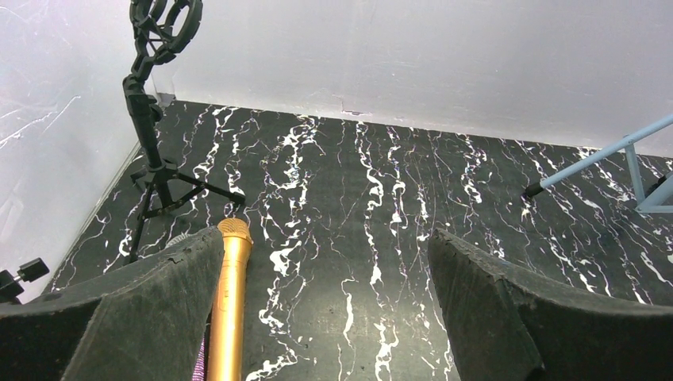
Question: Pixel (434, 336) closer than 18 centimetres to the lens?
Answer: Nope.

Question: how much behind pixel (152, 287) is pixel (163, 220)
A rough figure will do. Say it as you would aloud.
Answer: Thirty-eight centimetres.

Question: Give me the depth of pixel (396, 105). A rough figure will do. Say it as you would aloud.
Answer: Seventy centimetres.

Question: Which sits closer to the camera, pixel (178, 77) or pixel (195, 299), in this frame?
Answer: Pixel (195, 299).

Question: Report the point-to-point distance between pixel (434, 336) and pixel (178, 77). A rough figure will do. Say it as you would aloud.
Answer: Sixty-four centimetres.

Question: Find the distance between pixel (190, 359) and the camera. A rough figure will do. Say it as you would aloud.
Answer: Eleven centimetres.

Question: Between pixel (163, 220) and pixel (195, 299), what's the distance? A rough figure will do. Say it as you would aloud.
Answer: Thirty-nine centimetres.

Question: What is the direct line distance between pixel (396, 105) and pixel (190, 359)? A rough figure will do. Say it as you would aloud.
Answer: Sixty-five centimetres.

